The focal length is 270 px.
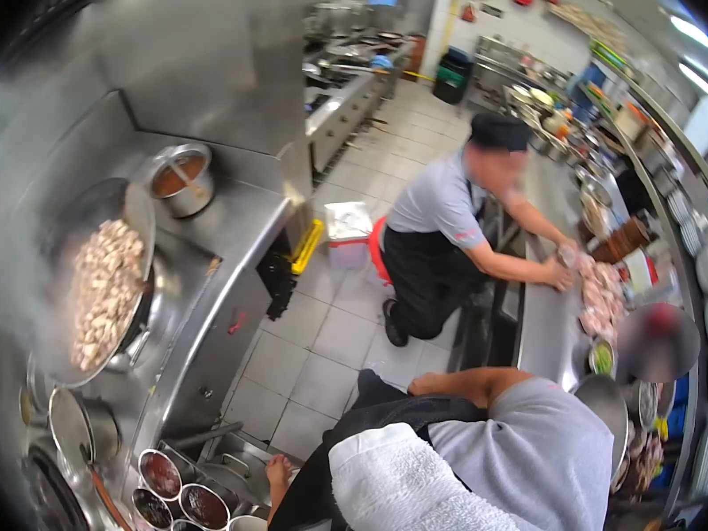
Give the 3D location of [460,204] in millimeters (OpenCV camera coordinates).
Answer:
(330, -192, 789)

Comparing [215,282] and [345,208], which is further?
[345,208]

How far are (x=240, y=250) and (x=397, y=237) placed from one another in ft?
2.06

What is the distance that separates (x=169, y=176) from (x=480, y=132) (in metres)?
1.17

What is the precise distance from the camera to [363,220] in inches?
59.62

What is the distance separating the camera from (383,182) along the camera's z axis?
2175mm

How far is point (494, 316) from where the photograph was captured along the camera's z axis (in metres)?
1.09

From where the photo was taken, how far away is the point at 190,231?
94.2 centimetres

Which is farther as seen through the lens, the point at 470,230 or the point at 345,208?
the point at 345,208

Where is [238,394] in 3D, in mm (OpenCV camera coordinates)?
(-688, 760, 1389)

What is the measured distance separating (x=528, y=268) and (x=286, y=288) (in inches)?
49.02

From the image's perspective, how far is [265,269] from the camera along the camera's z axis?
1470 millimetres

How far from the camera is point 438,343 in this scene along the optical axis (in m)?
1.59

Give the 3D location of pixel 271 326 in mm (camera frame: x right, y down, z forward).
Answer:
(-492, 363, 1541)

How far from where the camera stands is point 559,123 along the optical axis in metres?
1.30

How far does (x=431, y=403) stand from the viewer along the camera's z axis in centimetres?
30.7

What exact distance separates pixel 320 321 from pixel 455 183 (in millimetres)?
1135

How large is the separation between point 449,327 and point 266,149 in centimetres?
138.1

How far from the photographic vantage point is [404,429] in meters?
0.23

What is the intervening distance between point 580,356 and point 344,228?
1.28 meters
